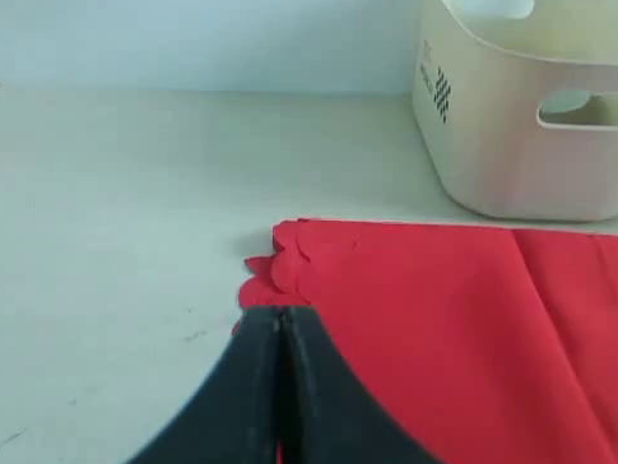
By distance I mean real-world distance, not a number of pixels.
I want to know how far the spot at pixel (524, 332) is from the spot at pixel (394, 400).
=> Approximately 104 mm.
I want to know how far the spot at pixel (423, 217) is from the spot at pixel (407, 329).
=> Approximately 135 mm.
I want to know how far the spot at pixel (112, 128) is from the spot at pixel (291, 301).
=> Approximately 295 mm.
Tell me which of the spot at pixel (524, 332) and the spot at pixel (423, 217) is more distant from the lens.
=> The spot at pixel (423, 217).
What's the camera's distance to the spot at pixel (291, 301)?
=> Approximately 423 mm.
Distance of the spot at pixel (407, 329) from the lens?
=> Approximately 407 mm.
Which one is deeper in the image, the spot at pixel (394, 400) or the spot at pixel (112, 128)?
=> The spot at pixel (112, 128).
